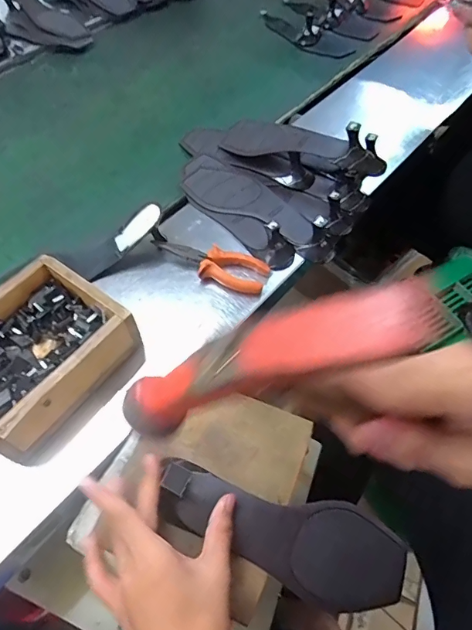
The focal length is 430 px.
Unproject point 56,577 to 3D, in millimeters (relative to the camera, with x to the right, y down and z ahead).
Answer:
(-200, 292, 487)

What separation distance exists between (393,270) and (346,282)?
0.174m

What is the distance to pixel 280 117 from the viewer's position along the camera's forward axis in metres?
0.791

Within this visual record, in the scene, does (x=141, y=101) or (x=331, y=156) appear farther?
(x=141, y=101)

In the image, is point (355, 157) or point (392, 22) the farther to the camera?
point (392, 22)

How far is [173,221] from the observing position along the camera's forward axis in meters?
0.623

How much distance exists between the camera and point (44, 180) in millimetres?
700

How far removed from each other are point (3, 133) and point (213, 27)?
1.762 ft

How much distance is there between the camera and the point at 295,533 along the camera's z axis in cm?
37.5

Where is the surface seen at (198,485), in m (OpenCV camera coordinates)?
(-0.033, 0.151, 0.386)

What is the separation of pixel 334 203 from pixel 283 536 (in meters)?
0.414

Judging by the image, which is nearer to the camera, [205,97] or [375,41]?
[205,97]

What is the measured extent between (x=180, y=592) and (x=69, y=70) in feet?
3.076

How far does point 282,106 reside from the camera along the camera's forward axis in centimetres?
79.5

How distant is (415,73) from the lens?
2.638 ft

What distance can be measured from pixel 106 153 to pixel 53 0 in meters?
0.617

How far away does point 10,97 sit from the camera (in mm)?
819

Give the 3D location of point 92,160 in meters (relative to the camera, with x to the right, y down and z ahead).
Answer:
(-0.246, -0.265, 0.729)

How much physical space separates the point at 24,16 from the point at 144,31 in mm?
262

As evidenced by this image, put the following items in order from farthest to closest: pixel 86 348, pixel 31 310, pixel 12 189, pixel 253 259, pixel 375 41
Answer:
pixel 375 41 → pixel 12 189 → pixel 253 259 → pixel 31 310 → pixel 86 348

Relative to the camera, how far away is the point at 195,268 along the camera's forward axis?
0.571m

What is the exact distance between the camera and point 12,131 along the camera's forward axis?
2.501 feet

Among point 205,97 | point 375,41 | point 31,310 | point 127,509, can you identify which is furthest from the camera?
point 375,41
